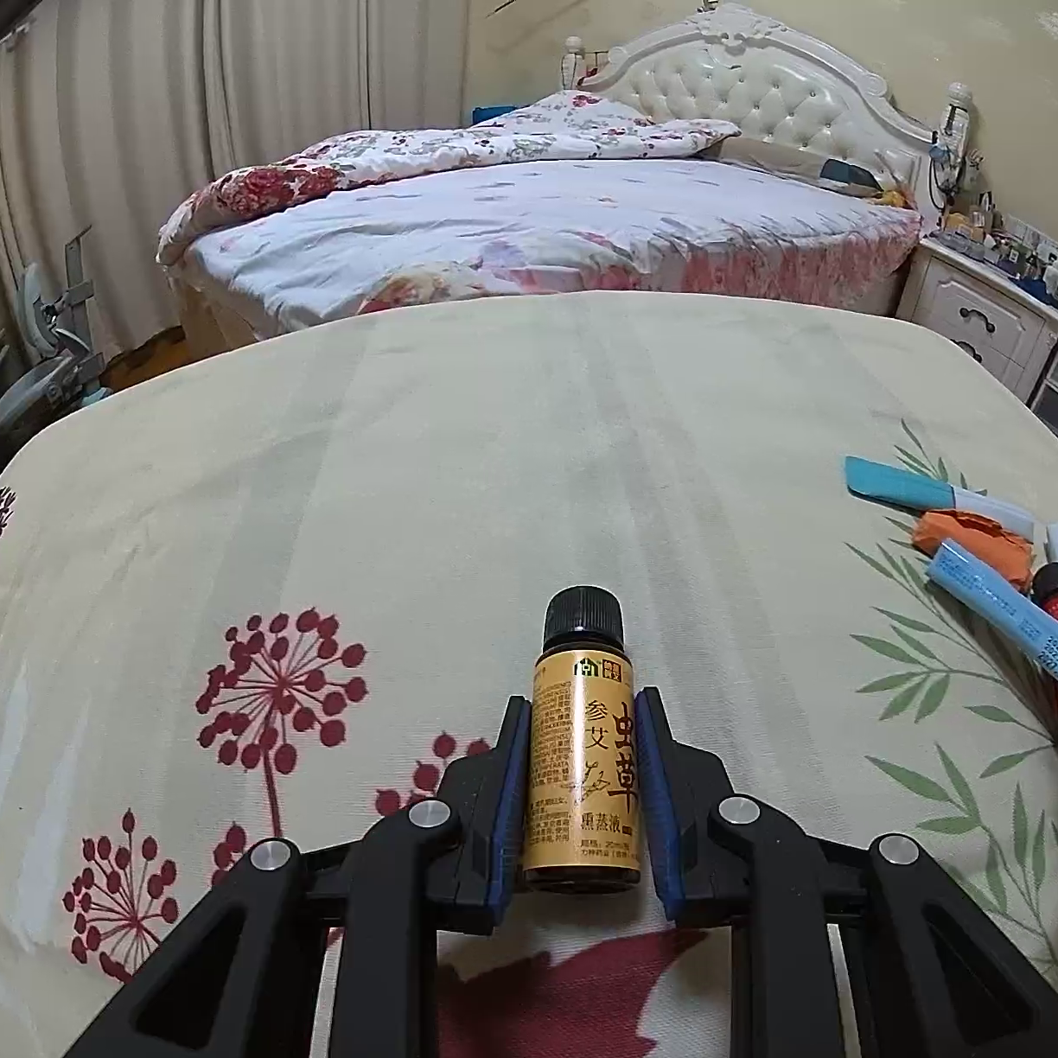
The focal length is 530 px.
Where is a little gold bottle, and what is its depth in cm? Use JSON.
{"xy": [582, 786], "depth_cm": 9.3}
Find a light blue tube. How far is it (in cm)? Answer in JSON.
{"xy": [956, 571], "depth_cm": 14.9}
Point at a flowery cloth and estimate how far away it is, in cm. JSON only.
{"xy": [255, 590], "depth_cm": 14.9}
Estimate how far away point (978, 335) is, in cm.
114.6
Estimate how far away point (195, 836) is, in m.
0.098
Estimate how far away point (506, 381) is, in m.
0.227
